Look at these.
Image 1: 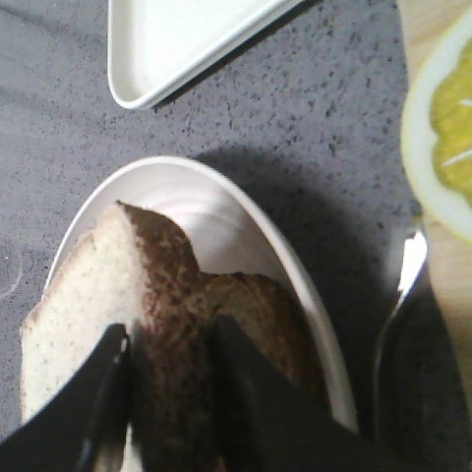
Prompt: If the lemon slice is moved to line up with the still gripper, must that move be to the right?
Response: no

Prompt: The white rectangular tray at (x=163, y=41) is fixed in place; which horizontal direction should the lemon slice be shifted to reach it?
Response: left

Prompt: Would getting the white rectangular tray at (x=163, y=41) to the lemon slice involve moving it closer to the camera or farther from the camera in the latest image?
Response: closer

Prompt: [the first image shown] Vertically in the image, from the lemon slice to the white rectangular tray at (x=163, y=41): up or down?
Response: up

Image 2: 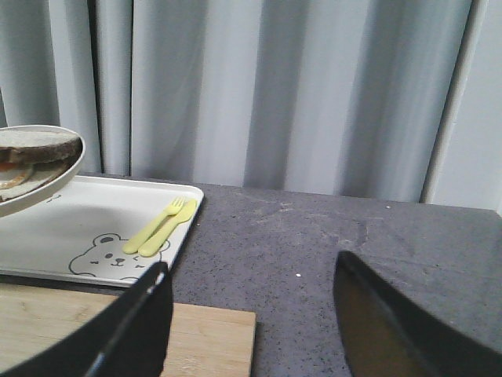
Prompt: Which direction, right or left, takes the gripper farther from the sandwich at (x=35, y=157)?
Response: right

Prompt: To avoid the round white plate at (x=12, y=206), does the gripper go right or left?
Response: right

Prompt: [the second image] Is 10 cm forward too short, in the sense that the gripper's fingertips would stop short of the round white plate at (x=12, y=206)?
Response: yes

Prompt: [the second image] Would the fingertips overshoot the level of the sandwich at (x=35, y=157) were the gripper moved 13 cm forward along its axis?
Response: no

